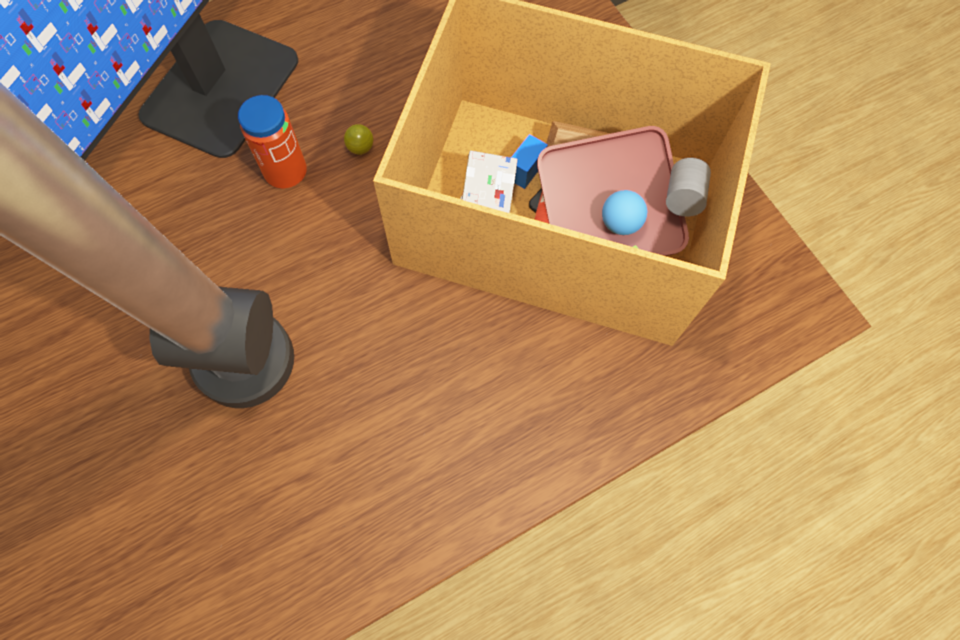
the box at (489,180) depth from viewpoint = 988 mm
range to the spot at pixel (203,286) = 720 mm
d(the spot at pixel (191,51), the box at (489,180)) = 468 mm
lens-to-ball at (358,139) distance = 1054 mm
